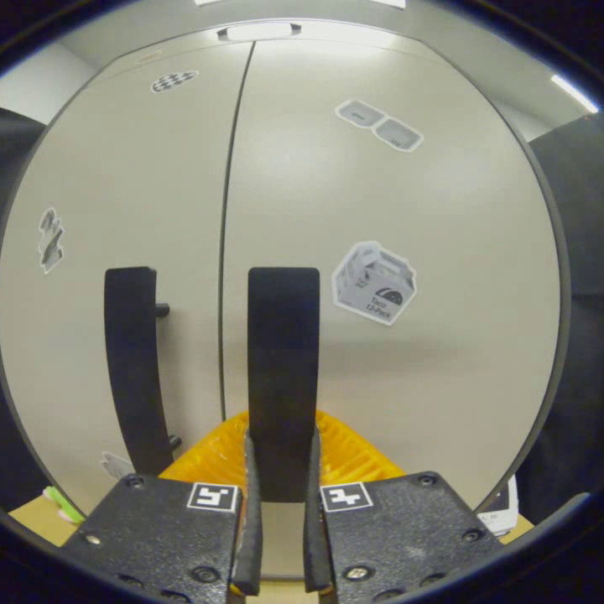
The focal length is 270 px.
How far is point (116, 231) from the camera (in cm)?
13.5
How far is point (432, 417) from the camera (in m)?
0.126
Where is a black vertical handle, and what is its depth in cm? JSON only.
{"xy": [285, 288], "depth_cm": 10.0}
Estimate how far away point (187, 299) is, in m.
0.134
